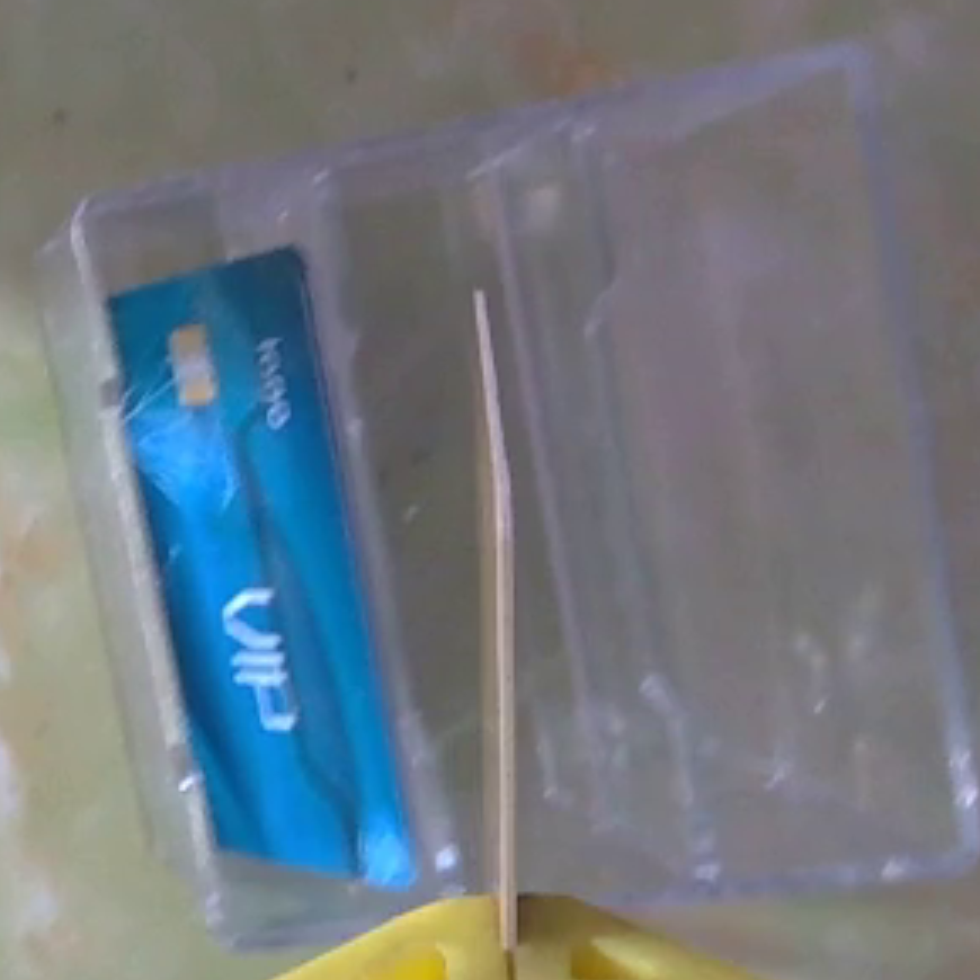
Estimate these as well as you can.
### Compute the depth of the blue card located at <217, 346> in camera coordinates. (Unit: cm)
18.2 cm

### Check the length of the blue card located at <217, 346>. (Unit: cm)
8.7 cm

